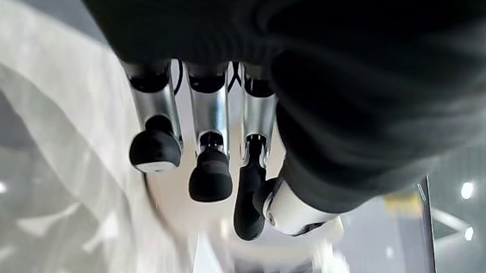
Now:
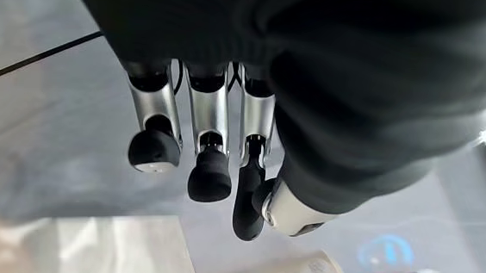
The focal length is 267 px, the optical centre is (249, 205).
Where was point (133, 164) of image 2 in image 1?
on the gripper
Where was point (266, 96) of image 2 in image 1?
on the gripper
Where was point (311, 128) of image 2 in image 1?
on the gripper
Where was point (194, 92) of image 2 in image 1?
on the gripper
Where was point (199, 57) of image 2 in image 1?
on the gripper
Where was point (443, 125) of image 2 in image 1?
on the gripper
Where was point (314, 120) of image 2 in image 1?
on the gripper
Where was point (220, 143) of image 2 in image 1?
on the gripper
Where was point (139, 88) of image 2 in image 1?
on the gripper
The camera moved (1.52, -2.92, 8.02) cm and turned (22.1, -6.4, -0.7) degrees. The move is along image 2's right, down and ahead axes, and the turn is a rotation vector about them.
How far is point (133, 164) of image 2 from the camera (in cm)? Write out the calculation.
Same point in image 1: it moves with the camera, so can't triangulate
Depth by eye ≈ 12.3 cm
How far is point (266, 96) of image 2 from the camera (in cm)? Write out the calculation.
Same point in image 1: it moves with the camera, so can't triangulate
Depth by eye ≈ 12.1 cm
